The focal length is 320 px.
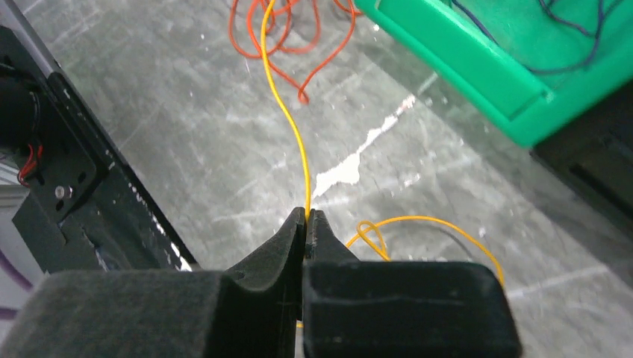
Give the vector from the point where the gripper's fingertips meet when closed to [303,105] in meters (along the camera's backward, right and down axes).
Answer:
(-0.070, -0.007, -0.067)

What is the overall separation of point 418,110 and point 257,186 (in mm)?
118

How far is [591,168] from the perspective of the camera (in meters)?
0.135

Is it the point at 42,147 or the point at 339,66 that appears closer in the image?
the point at 339,66

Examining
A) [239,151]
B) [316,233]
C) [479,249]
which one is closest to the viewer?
[316,233]

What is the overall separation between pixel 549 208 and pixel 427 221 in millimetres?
64

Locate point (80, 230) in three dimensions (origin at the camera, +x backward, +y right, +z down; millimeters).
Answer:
(-271, -204, 45)

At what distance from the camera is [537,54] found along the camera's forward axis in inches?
6.77

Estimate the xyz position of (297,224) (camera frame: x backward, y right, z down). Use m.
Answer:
(-0.118, -0.009, 0.017)

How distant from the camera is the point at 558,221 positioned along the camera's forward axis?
0.172 m

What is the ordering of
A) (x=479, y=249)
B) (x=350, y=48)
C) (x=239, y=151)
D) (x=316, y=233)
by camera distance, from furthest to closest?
1. (x=239, y=151)
2. (x=350, y=48)
3. (x=479, y=249)
4. (x=316, y=233)

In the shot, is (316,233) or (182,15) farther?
(182,15)

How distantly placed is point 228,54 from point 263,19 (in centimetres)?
3.9

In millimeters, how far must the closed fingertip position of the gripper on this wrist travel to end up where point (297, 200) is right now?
70

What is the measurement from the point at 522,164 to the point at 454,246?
5.9 centimetres

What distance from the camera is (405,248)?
0.642ft

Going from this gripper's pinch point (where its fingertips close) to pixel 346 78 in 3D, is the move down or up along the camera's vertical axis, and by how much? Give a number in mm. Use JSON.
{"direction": "up", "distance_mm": 83}

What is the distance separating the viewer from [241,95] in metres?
0.234

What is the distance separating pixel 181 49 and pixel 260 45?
69mm

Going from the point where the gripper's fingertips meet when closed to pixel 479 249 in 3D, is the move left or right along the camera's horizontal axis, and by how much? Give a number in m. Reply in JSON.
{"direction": "right", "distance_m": 0.095}

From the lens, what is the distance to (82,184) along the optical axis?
10.46 inches

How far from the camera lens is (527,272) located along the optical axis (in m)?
0.176

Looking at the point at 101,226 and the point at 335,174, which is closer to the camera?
the point at 335,174

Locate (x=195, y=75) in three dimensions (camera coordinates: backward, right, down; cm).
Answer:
(-24.7, -9.7, -7.8)

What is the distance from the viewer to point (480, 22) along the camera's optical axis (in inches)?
7.19

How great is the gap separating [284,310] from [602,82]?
0.452ft

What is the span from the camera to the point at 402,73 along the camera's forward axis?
0.654 feet
